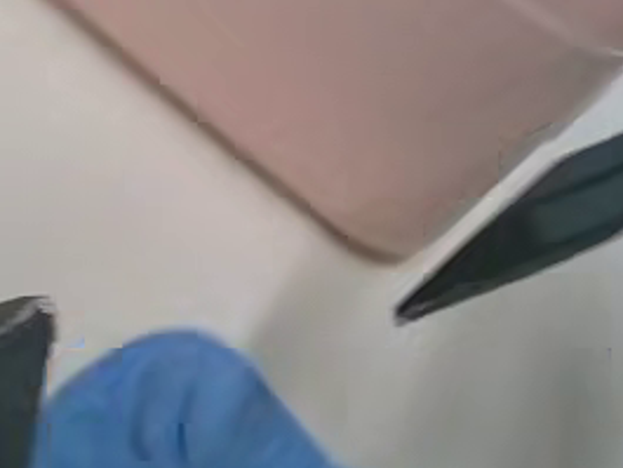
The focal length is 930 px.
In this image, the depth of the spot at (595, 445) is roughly 27.9 centimeters.
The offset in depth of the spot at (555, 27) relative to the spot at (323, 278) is -5.5 centimeters.
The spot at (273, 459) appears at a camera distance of 21.4 centimeters.
